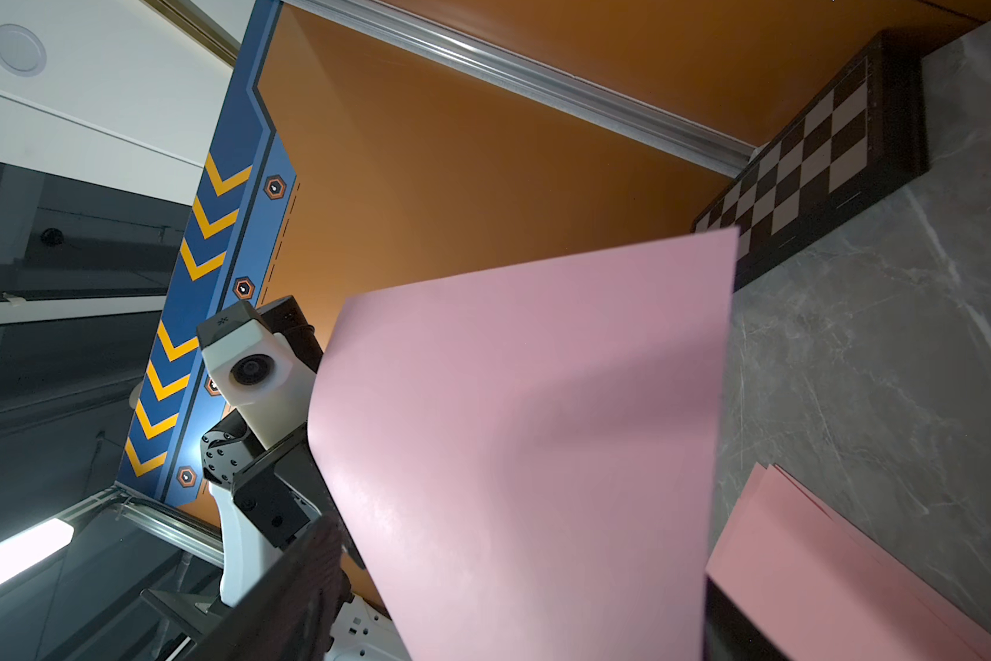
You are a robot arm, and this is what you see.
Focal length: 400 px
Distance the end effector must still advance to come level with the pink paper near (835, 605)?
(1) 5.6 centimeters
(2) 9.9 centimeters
(2)
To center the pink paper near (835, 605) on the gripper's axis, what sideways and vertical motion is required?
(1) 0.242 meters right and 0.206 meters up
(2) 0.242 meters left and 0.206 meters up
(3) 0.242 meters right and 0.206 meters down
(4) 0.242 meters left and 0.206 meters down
(3)
